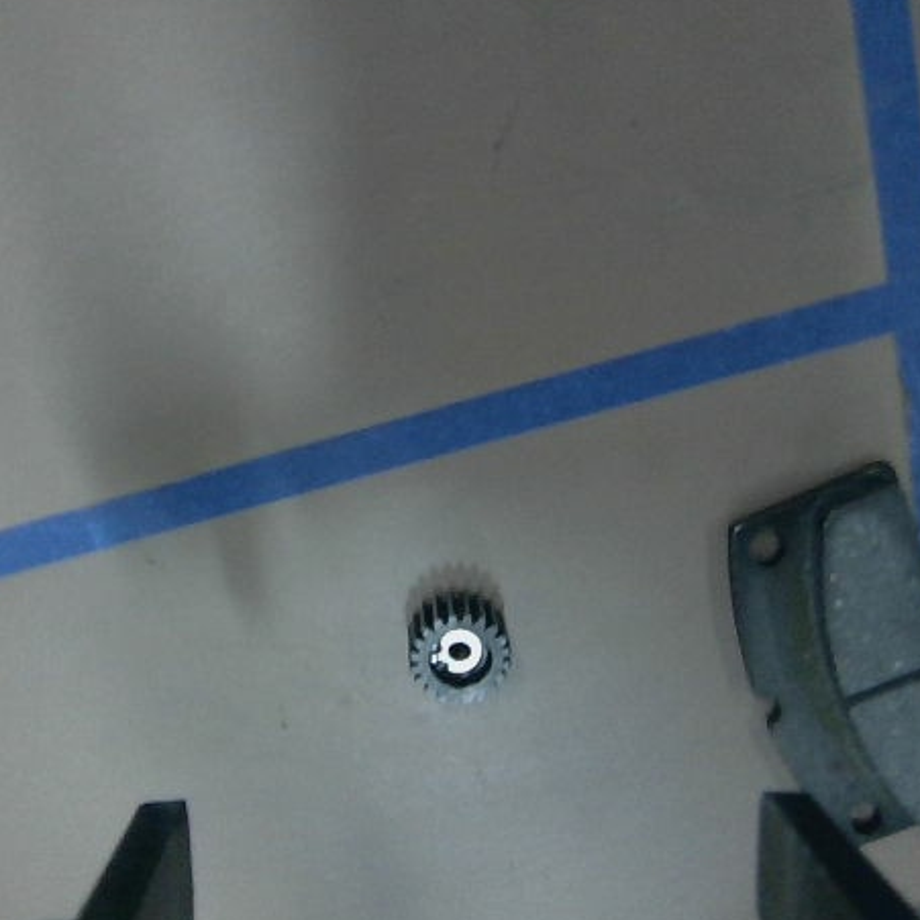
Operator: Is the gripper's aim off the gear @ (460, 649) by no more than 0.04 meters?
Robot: yes
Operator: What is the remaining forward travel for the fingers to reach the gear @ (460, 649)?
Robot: 4.6 centimeters
